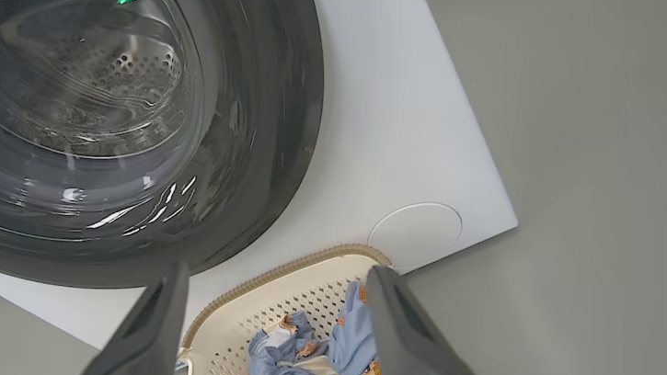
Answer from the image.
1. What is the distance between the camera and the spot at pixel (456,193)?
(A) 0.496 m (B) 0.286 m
A
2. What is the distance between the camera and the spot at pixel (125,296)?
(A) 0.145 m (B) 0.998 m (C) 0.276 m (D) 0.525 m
D
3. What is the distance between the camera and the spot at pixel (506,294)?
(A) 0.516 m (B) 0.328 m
A
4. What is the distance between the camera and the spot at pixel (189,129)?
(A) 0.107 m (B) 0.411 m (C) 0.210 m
B
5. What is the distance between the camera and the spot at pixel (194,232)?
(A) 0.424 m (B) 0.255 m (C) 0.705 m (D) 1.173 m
A
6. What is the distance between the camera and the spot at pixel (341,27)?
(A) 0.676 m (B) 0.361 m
B
